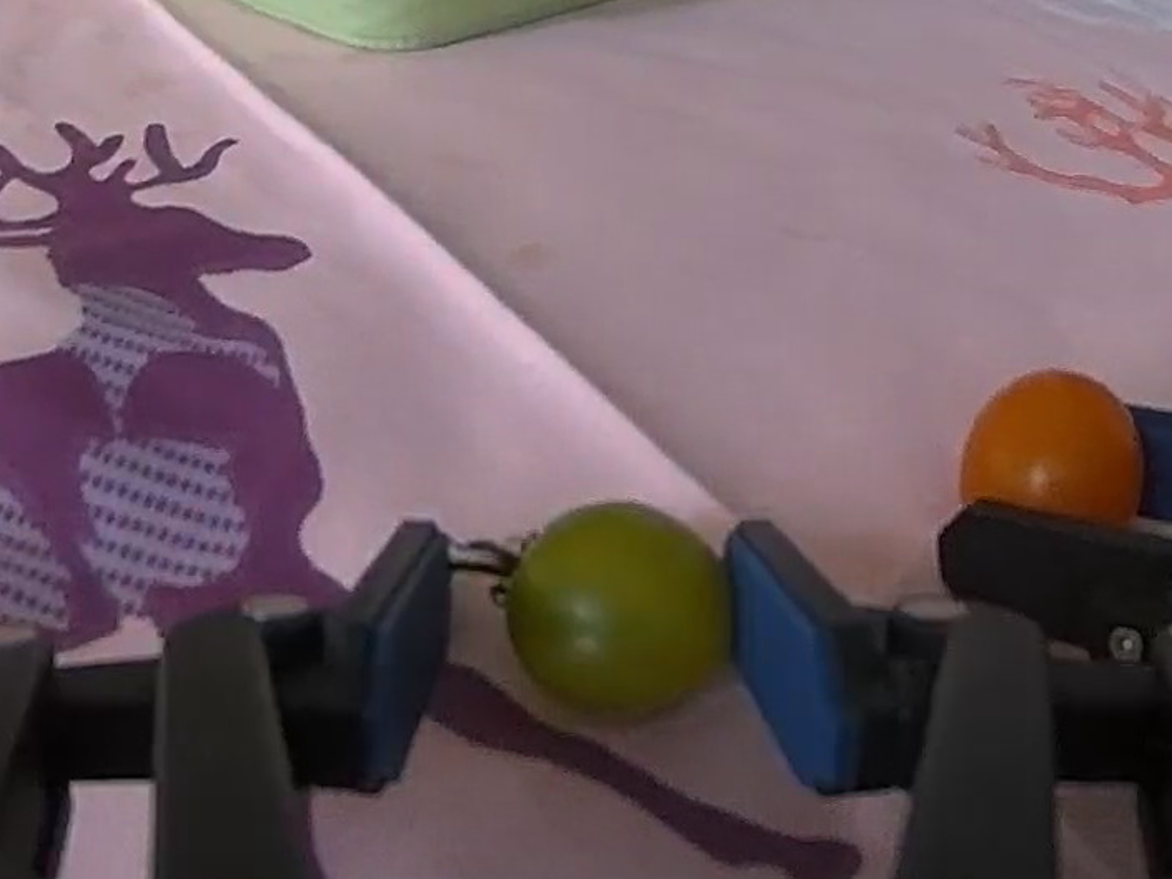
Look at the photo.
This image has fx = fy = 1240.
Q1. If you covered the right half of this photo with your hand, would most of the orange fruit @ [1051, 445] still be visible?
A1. no

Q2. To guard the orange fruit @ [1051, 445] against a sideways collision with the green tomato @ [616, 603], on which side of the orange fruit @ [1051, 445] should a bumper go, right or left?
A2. left

